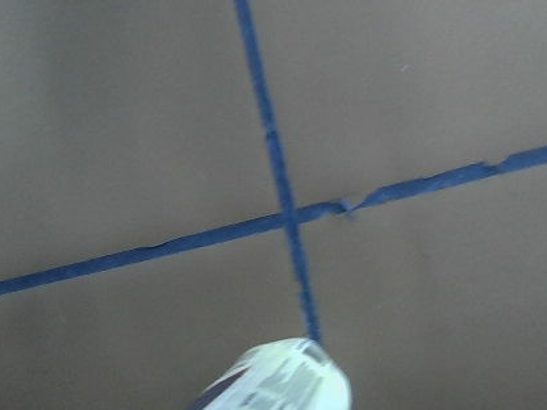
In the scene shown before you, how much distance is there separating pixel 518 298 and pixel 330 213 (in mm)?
123

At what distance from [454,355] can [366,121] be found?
0.502 feet

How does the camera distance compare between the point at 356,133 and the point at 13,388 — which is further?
the point at 13,388

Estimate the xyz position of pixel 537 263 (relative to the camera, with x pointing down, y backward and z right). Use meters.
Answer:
(0.034, -0.356, 0.154)

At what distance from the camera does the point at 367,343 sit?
1.254 ft

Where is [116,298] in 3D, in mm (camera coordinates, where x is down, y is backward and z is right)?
(66, -434, -111)

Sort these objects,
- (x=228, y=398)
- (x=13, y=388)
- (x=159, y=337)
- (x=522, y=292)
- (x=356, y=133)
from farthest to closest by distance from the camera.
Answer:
(x=13, y=388), (x=159, y=337), (x=356, y=133), (x=522, y=292), (x=228, y=398)

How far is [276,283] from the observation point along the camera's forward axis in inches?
15.77

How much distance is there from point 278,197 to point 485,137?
13.6 centimetres

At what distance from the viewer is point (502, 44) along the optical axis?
365 millimetres

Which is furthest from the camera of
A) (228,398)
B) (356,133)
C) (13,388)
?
(13,388)

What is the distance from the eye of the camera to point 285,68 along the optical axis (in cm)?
40.5

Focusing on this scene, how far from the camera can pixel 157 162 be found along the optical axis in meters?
0.429

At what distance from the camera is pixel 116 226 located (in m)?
0.436

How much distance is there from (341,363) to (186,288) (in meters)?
0.115

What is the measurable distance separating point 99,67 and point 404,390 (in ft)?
1.007

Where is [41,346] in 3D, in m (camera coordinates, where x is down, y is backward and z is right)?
(0.103, -0.450, -0.169)

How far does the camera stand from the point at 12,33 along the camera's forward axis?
469 millimetres

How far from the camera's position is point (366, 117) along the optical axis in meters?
0.388

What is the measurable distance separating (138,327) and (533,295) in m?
0.257

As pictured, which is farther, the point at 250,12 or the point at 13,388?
the point at 13,388

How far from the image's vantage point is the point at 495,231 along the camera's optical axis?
0.363 m

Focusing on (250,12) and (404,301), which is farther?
(250,12)
